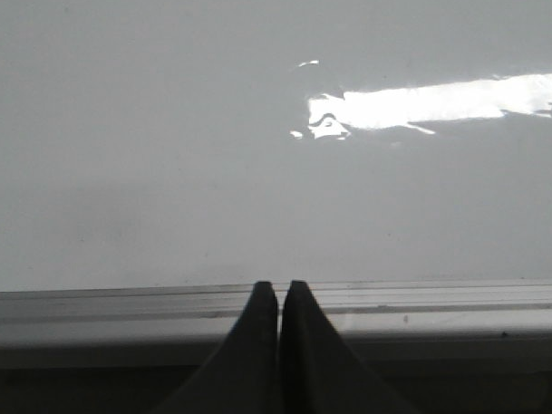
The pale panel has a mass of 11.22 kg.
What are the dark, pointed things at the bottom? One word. Fingers
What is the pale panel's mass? 11.22 kg
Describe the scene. A plain, pale grey-white surface fills most of the view, with a bright patch of reflected light at the upper right. Along its lower edge runs a light, ridged strip with a dark area below it. Two dark, pointed gripper fingers reach up from the bottom centre.
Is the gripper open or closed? The gripper looks closed or nearly closed, with only a thin gap between its dark fingers.
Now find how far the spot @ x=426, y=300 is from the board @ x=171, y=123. Approx. 5 in
